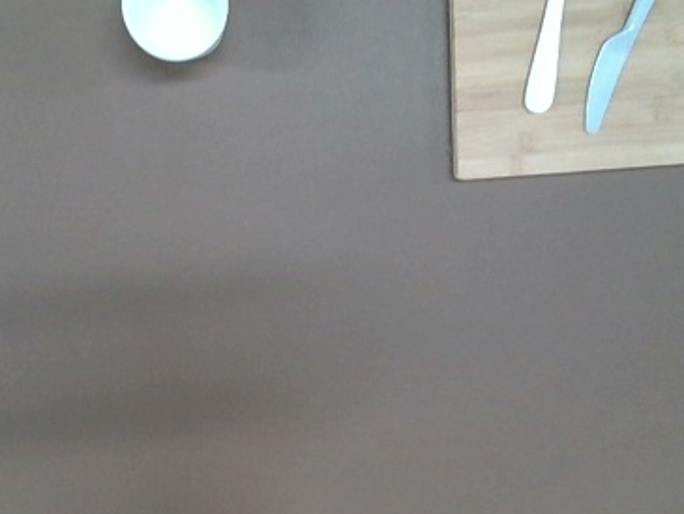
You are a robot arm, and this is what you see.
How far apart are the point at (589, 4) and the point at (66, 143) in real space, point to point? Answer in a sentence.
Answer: The distance from the point at (589, 4) to the point at (66, 143) is 44.0 cm.
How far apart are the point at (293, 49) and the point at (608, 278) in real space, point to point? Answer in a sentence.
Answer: The distance from the point at (293, 49) to the point at (608, 278) is 33.3 cm.
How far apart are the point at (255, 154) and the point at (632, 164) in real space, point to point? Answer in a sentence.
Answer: The distance from the point at (255, 154) to the point at (632, 164) is 31.4 cm.
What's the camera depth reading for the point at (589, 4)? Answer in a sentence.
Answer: The point at (589, 4) sits 61.3 cm from the camera.
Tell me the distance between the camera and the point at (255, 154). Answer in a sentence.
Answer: The point at (255, 154) lies at roughly 62.4 cm from the camera.
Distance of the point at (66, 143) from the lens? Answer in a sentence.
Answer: From where the picture was taken, the point at (66, 143) is about 61.3 cm away.
